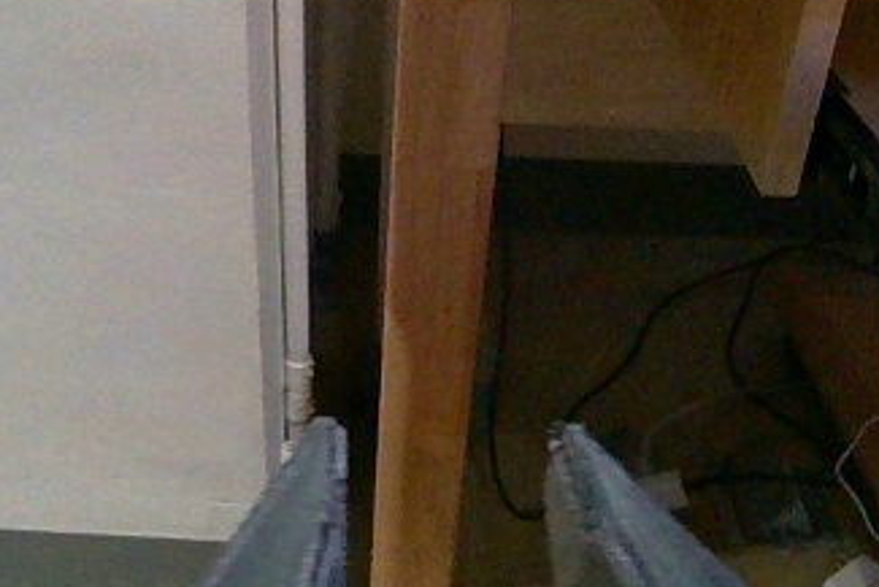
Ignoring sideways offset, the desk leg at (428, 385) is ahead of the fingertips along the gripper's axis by eleven inches.
